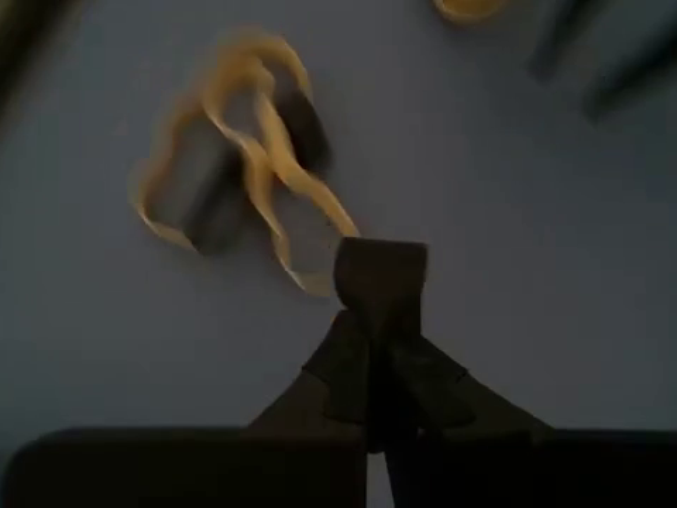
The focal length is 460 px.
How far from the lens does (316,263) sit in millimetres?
262

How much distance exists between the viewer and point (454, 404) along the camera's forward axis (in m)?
0.06

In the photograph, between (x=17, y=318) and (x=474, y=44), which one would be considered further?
(x=474, y=44)

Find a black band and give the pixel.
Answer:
(382,277)

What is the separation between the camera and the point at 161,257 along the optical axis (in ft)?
0.86

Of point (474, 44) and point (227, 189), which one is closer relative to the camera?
point (227, 189)

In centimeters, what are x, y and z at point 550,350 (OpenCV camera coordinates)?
(11.8, 5.4, 25.4)

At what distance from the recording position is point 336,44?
0.971ft

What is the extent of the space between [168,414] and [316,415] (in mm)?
211

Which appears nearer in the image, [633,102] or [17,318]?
[17,318]

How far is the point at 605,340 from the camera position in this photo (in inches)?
10.05

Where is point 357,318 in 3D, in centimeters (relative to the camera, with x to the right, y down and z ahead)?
(0.4, 1.4, 9.9)

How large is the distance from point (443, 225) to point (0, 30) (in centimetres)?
29.5

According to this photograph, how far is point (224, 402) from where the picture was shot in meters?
0.24

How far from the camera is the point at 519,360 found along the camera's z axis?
25.2cm

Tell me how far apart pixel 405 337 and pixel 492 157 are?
0.22m

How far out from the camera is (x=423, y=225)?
26.9 centimetres

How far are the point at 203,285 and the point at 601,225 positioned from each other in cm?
23.6
